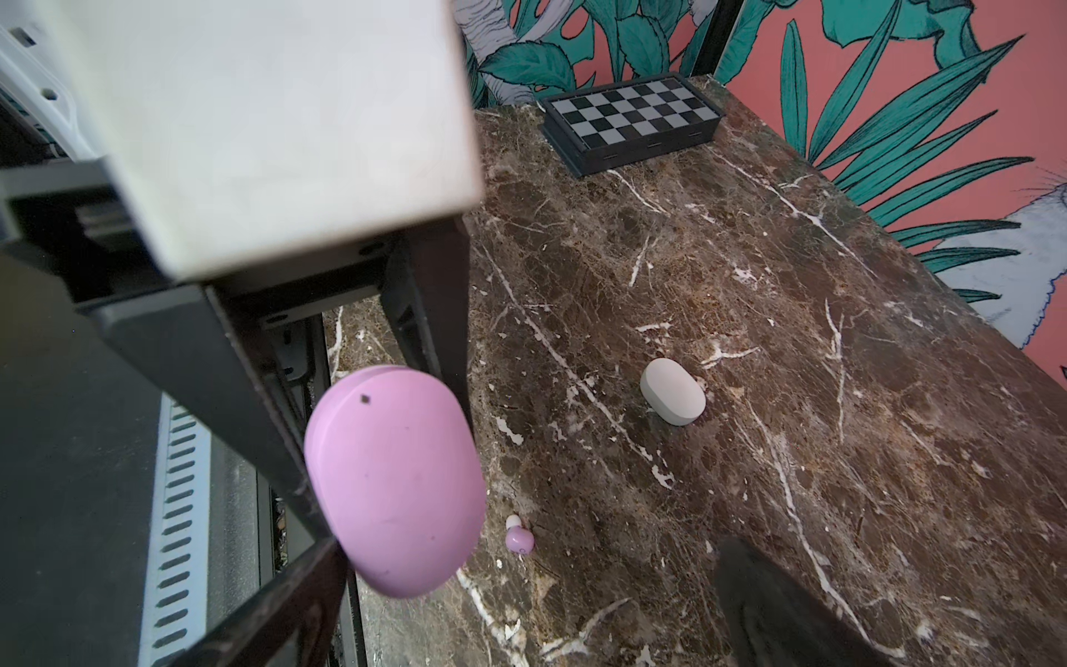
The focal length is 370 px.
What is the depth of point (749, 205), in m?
0.51
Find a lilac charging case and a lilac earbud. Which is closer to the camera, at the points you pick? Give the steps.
Lilac charging case: at (394, 466), depth ~ 9.7 cm
Lilac earbud: at (520, 538), depth ~ 27.7 cm
Depths: 9.7 < 27.7
Answer: lilac charging case
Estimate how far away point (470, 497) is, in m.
0.11
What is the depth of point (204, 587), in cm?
25.8
